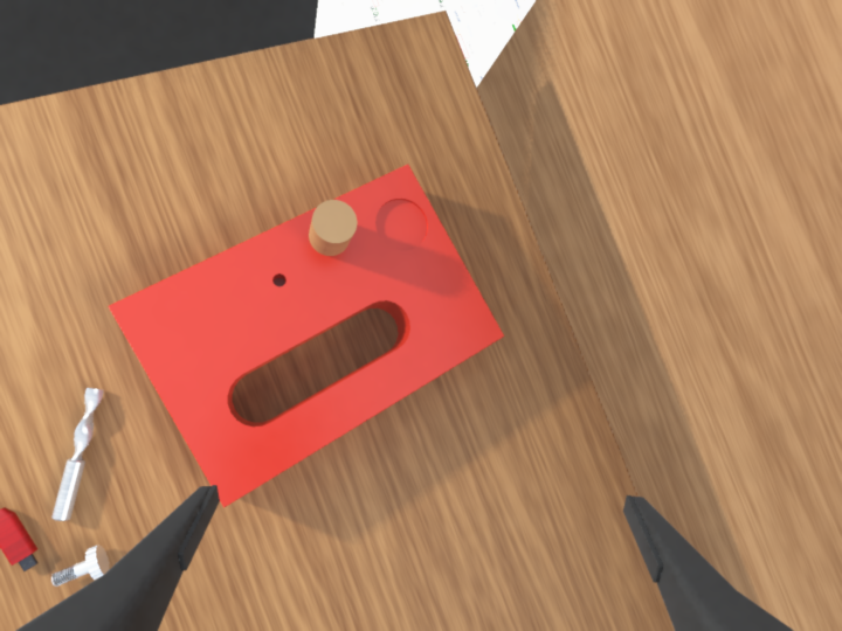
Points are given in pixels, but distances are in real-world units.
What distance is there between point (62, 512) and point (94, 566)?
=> About 4cm.
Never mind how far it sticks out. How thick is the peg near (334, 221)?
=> About 3cm.
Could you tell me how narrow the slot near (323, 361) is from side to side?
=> About 3cm.
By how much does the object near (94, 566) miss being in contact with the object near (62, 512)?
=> About 2cm.
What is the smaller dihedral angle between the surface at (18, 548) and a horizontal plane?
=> About 0 deg.
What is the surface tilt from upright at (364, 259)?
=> About 90 deg.
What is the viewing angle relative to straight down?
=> About 16 deg.
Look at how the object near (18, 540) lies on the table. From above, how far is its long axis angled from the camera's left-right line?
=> About 58 deg.
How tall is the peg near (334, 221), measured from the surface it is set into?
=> About 3cm.
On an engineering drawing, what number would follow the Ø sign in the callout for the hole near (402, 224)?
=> About 4cm.
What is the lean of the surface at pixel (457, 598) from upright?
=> About 90 deg.
